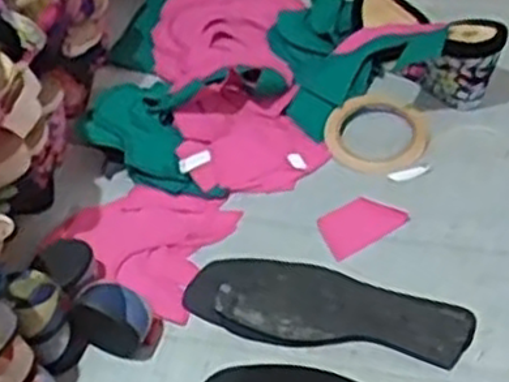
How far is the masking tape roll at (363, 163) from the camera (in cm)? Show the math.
Edges: (323, 134), (430, 134)
True span ≈ 10.7 cm
Span in the image = 430 - 323 = 107 px
Focal length ≈ 870 px
Distance = focal length · true span / span in the image = 870 · 10.7 / 107 = 87.0 cm
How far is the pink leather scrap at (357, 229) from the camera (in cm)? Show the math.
Edges: (330, 253), (406, 211)
True span ≈ 8.0 cm
Span in the image = √((406 - 330)² + (253 - 211)²) = 87 px
Distance = focal length · true span / span in the image = 870 · 8.0 / 87 = 80.0 cm
